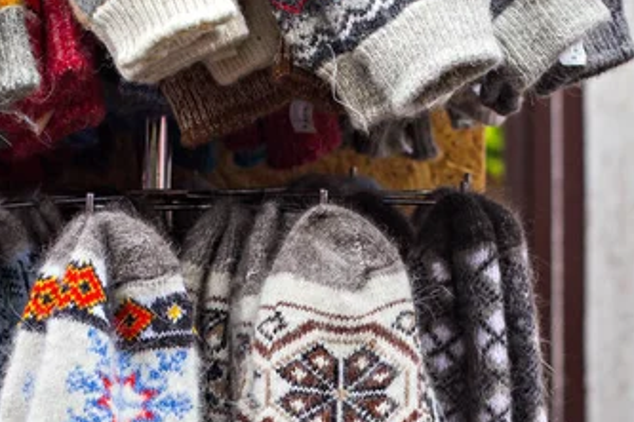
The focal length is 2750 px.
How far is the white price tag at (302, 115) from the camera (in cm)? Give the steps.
Edge pixels: (302, 100), (302, 134)
Physical size ≈ 2.2 cm
Size in the image = 134 - 100 = 34 px
Depth = focal length · physical size / size in the image = 2750 · 2.2 / 34 = 177.9 cm
